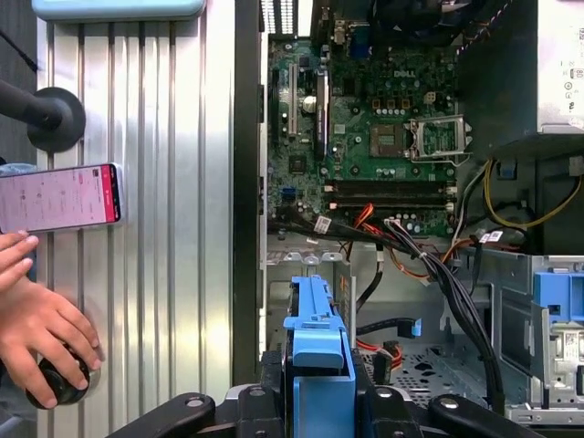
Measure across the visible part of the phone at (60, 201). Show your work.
Real span ≈ 7.4 cm
Endpoints: (57, 170), (64, 228)
Span in the image = √((64 - 57)² + (228 - 170)²) = 58 px
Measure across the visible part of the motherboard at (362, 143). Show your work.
Real span ≈ 20.9 cm
Endpoints: (352, 219), (375, 52)
Span in the image = √((375 - 352)² + (219 - 52)²) = 169 px
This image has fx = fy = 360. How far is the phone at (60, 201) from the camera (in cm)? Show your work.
Distance = focal length · real span / span in the image = 360 · 7.4 / 58 = 45.9 cm
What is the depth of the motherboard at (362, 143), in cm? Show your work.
Distance = focal length · real span / span in the image = 360 · 20.9 / 169 = 44.5 cm
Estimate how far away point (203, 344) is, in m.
0.46
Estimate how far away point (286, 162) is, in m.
0.45
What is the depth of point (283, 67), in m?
0.45
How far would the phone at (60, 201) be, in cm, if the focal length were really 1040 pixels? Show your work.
Distance = focal length · real span / span in the image = 1040 · 7.4 / 58 = 132.7 cm
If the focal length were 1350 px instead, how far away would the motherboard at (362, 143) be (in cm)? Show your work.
Distance = focal length · real span / span in the image = 1350 · 20.9 / 169 = 167.0 cm
